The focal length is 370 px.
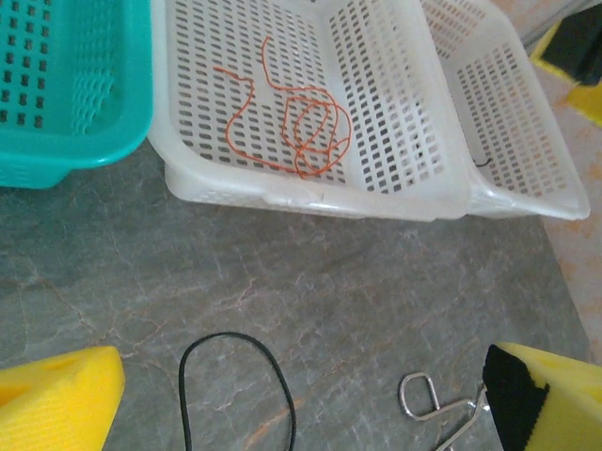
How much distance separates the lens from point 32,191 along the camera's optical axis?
0.229 metres

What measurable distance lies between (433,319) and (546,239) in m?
0.356

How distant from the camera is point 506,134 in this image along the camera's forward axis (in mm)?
536

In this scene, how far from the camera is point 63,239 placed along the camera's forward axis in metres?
0.229

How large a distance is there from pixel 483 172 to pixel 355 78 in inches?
10.63

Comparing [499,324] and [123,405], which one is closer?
[123,405]

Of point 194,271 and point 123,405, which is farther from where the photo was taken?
point 194,271

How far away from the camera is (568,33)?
307 millimetres

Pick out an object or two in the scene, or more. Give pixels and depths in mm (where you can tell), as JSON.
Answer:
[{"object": "teal basket", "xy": [66, 141], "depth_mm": 143}, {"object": "black cable", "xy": [230, 334]}, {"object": "grey stone-patterned table", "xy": [329, 282], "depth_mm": 331}, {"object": "coiled orange cable", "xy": [303, 150]}]

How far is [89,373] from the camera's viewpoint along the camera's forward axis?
8.2cm

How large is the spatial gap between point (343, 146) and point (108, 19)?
0.251m

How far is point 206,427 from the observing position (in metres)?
0.235

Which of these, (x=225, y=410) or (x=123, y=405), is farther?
(x=225, y=410)

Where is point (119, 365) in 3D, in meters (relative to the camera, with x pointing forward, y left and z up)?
(0.096, 0.046, -0.036)

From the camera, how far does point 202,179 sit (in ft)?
0.580

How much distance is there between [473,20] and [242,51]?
1.302ft

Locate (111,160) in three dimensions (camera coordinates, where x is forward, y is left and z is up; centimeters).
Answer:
(15.2, 7.6, 2.7)

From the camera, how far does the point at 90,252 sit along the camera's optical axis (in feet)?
0.770
